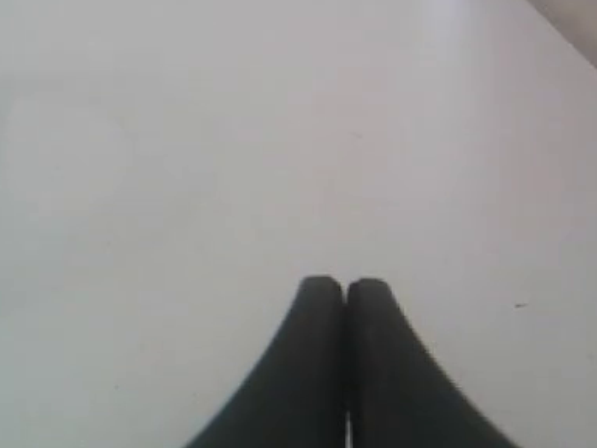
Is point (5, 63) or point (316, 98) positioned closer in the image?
point (316, 98)

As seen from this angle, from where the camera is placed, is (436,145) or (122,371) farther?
(436,145)

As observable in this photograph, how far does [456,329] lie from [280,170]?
139 millimetres

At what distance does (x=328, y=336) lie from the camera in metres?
0.10

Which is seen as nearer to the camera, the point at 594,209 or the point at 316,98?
the point at 594,209

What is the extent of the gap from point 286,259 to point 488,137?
0.15 meters

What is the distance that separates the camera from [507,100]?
1.507 feet

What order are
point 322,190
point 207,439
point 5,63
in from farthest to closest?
point 5,63, point 322,190, point 207,439

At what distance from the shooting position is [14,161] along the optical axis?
1.460ft

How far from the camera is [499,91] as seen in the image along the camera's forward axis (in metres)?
0.47

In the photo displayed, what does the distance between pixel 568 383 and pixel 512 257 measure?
0.07 metres

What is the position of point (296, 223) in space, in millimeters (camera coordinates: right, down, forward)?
(-1, -1, 389)

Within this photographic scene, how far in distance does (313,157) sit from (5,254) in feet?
0.54

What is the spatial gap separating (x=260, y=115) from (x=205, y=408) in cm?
20.3

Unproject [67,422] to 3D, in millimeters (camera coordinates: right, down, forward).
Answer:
(-88, 75, 313)

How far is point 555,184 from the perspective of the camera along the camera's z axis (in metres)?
0.40

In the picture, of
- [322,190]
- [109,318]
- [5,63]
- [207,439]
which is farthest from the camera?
[5,63]

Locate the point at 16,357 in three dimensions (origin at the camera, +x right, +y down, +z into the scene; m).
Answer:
(-0.118, 0.055, 0.340)

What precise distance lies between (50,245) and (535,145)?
26.3cm

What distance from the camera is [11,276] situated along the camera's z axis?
37.6cm

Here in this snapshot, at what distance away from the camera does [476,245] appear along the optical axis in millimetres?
368

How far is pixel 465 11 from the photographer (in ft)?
1.80

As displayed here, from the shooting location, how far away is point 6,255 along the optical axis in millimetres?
386
